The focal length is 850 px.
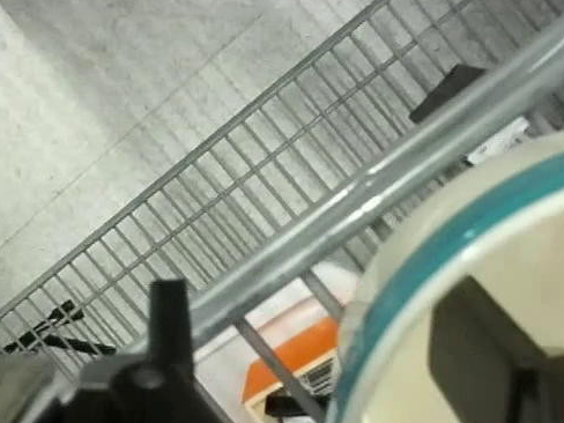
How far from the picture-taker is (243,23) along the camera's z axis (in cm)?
89.2

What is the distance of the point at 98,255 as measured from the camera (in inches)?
37.05

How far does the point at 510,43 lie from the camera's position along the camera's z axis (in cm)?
82.2

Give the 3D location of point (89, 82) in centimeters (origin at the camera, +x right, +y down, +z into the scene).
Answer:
(-21.0, -14.1, 91.1)

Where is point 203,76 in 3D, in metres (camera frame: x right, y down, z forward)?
(-0.084, -0.143, 0.905)

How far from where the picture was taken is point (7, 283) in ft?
3.180

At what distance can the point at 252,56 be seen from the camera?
0.898m

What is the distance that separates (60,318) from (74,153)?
193mm

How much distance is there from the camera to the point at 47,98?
917mm

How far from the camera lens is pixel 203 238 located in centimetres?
91.9

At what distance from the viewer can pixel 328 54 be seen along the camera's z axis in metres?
0.850

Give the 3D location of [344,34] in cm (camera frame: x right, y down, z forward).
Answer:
(5.6, -16.4, 80.6)

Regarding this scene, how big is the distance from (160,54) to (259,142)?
0.146 m

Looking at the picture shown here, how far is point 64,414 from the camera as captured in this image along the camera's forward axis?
0.386 ft

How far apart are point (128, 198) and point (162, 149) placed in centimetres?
6.8

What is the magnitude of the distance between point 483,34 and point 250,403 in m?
0.426

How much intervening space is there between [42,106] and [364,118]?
1.153 feet

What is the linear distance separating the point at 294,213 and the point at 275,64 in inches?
6.19
